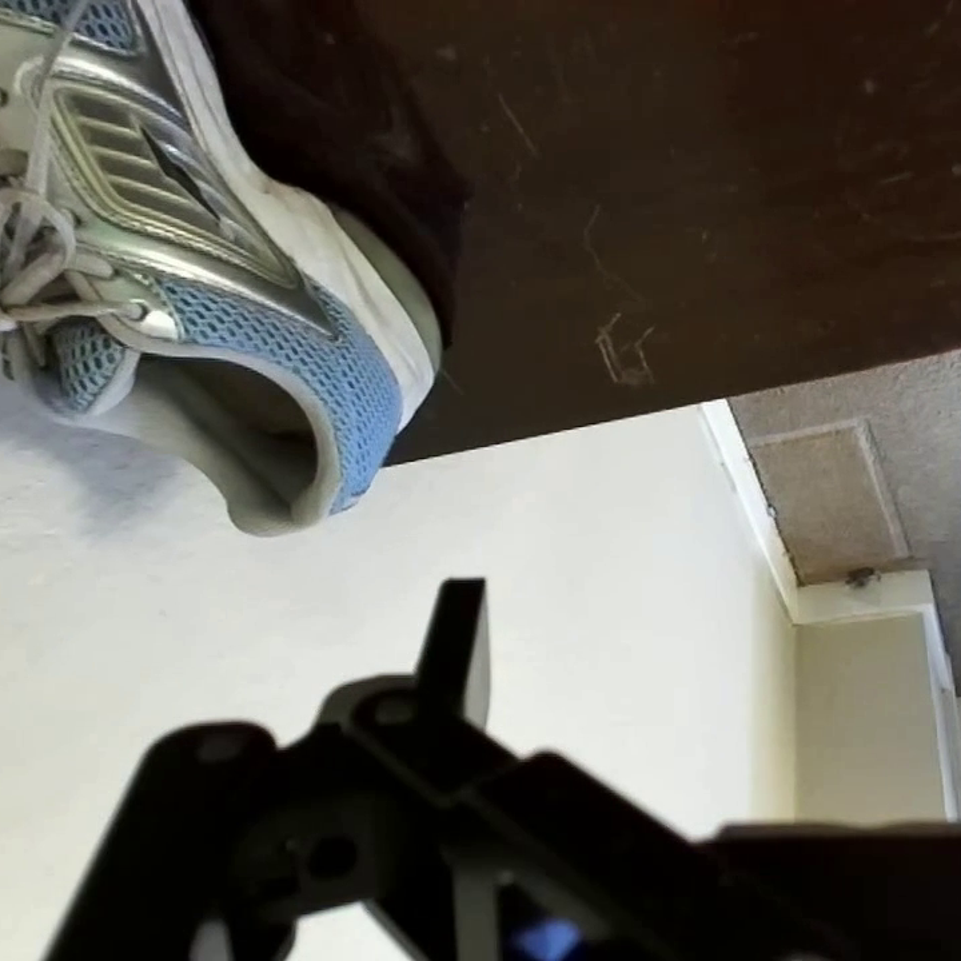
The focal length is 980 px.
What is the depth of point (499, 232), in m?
0.362
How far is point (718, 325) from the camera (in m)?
0.377
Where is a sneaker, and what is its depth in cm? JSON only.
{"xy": [202, 308], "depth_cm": 28.2}
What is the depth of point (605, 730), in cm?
86.8
